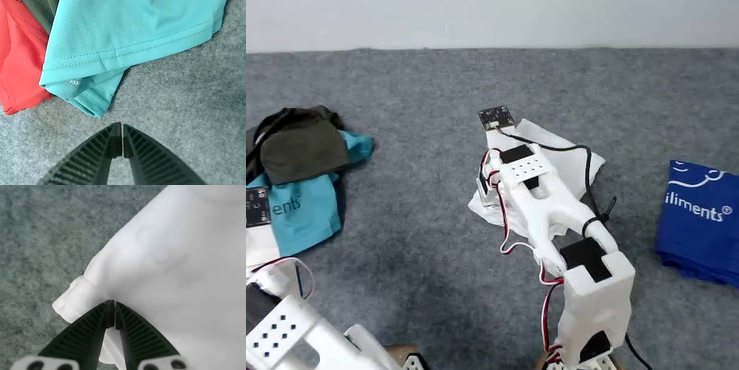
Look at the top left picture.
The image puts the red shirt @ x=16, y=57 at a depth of 21 centimeters.
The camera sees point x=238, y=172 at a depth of 19 centimeters.
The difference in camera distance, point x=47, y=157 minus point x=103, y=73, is 6 centimeters.
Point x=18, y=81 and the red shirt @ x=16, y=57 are 2 centimeters apart.
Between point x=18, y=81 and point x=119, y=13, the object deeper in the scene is point x=18, y=81.
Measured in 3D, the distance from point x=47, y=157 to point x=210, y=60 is 20 centimeters.
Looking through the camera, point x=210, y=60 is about 20 centimeters away.
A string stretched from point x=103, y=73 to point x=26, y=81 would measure 7 centimeters.
